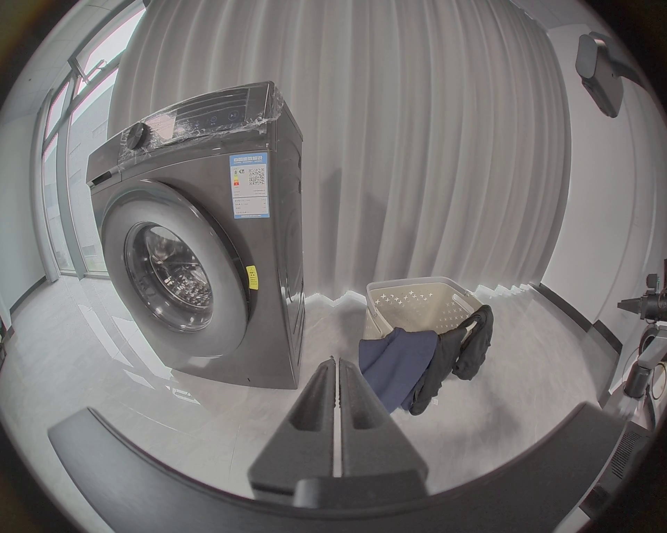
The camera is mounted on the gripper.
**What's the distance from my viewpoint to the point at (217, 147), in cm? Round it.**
It's about 24 centimetres away.

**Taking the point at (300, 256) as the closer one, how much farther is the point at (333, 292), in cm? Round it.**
It's 39 centimetres deeper.

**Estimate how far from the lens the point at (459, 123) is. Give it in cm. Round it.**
I'd estimate 65 centimetres.

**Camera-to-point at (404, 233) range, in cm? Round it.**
Around 92 centimetres.

